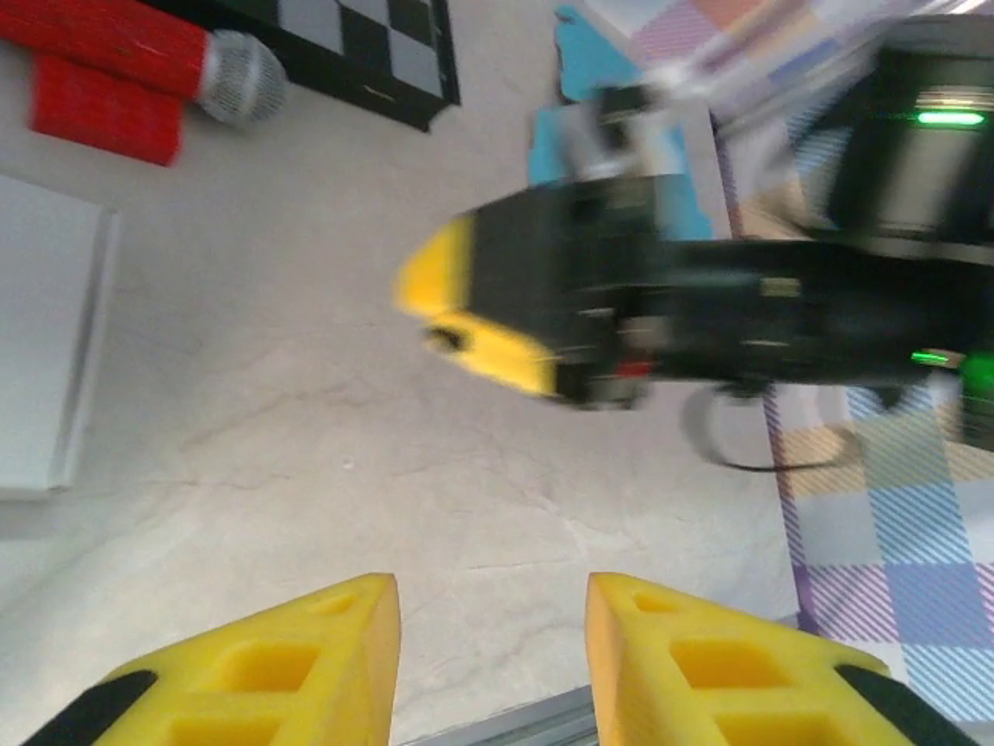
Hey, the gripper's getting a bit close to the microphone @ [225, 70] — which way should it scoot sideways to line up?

left

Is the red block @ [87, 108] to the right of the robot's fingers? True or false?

false

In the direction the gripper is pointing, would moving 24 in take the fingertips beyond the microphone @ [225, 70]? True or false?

true

